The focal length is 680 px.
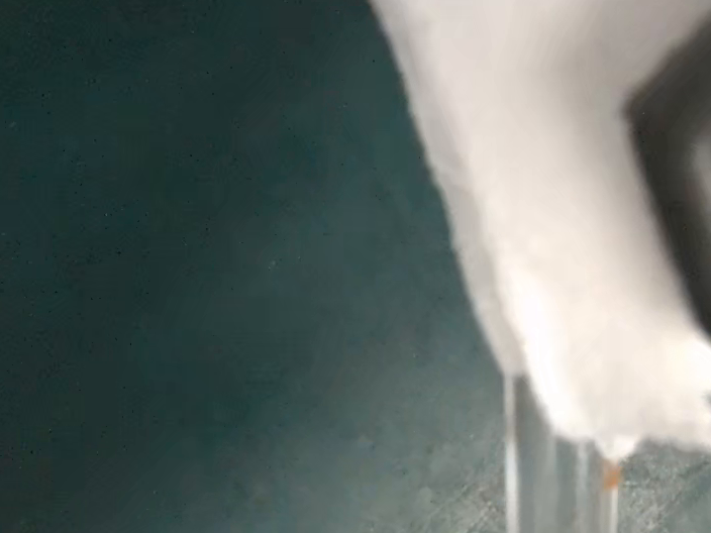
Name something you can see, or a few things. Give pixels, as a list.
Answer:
- white cloth (576, 62)

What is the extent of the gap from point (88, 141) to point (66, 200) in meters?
0.016

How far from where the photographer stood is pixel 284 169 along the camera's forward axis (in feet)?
0.698

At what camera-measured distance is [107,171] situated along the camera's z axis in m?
0.209

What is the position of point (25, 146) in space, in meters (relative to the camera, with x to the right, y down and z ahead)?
(-0.079, -0.028, 0.209)

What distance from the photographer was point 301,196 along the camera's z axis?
212mm

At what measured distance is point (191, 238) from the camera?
20.9 centimetres

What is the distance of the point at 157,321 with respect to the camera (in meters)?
0.206

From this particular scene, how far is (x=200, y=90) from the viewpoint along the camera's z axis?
214mm

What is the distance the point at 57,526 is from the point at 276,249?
3.32 inches

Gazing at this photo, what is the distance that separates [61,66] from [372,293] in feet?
0.317

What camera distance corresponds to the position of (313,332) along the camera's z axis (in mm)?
208

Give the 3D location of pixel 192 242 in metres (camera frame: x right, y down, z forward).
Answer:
(-0.041, -0.006, 0.209)

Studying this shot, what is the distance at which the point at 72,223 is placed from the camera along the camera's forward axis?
20.7cm

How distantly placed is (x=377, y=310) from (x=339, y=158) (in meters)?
0.043
